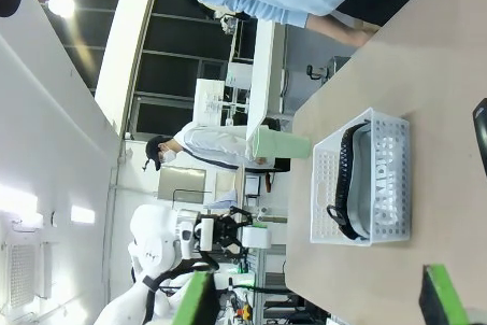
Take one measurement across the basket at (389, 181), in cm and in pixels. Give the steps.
Real size ≈ 21.2 cm
Edges: (361, 115), (361, 245)
Size in pixels = 245 − 115 = 130 px
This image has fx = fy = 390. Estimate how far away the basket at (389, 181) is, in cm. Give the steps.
Distance from the camera = focal length × real size ÷ size in pixels = 390 × 21.2 ÷ 130 = 63.6 cm
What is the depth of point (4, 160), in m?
2.065
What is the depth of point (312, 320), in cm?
243.8
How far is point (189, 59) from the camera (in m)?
5.129
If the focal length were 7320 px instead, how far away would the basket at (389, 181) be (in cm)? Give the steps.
Distance from the camera = focal length × real size ÷ size in pixels = 7320 × 21.2 ÷ 130 = 1193.7 cm
